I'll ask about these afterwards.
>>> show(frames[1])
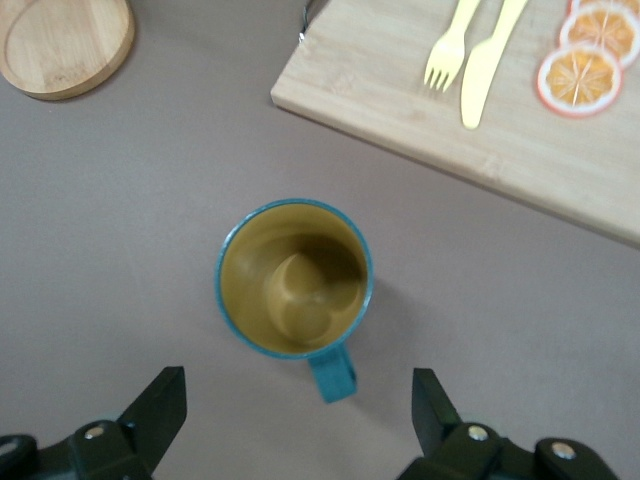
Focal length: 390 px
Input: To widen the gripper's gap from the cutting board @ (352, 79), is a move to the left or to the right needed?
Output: left
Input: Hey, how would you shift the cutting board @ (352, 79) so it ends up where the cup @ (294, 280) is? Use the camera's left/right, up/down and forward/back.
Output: left: 4.5 cm, down: 16.2 cm, back: 2.5 cm
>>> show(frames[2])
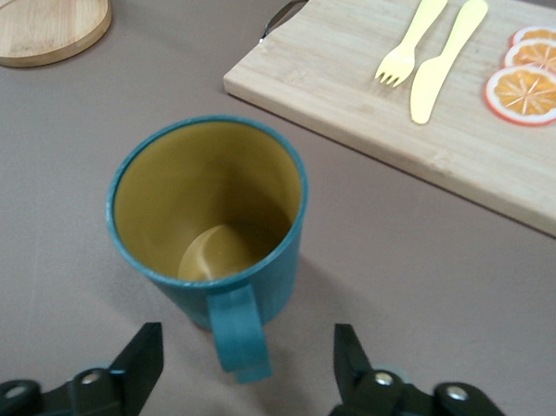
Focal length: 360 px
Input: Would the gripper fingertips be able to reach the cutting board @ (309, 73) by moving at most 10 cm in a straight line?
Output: no
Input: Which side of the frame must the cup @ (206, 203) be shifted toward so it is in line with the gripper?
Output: right
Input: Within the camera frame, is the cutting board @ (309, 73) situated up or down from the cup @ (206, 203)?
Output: up
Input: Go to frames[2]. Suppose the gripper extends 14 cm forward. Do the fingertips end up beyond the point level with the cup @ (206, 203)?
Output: yes
